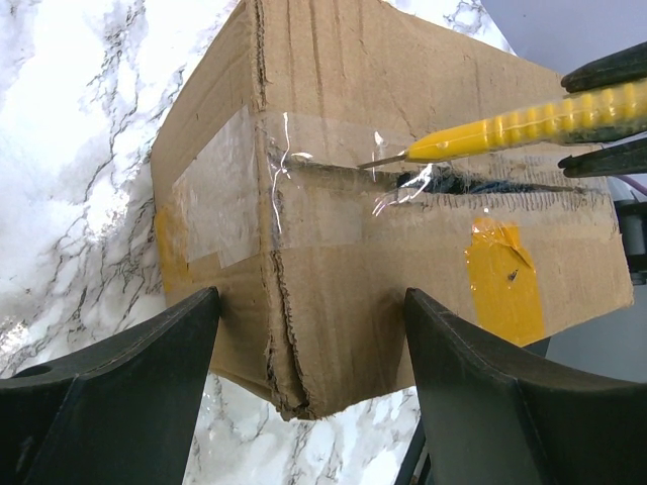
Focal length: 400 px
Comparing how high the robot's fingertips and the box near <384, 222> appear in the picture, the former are lower.
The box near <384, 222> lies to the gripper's right.
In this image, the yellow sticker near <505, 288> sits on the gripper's right.
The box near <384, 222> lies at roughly 5.9 inches from the camera.
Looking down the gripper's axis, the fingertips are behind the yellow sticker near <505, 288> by 0.9 inches.
